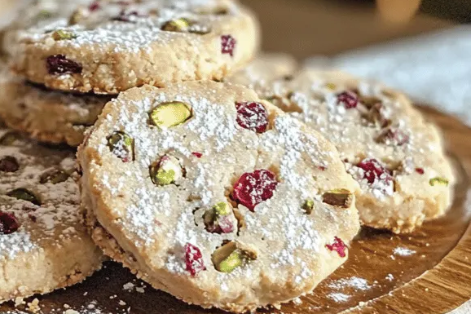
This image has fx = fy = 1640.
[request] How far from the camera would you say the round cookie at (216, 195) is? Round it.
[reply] Estimated at 38 cm.
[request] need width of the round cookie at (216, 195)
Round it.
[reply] It's about 7 cm across.
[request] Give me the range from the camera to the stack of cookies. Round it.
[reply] Looks like 38 cm.
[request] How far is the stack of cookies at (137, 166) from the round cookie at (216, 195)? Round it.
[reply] Somewhere around 2 cm.
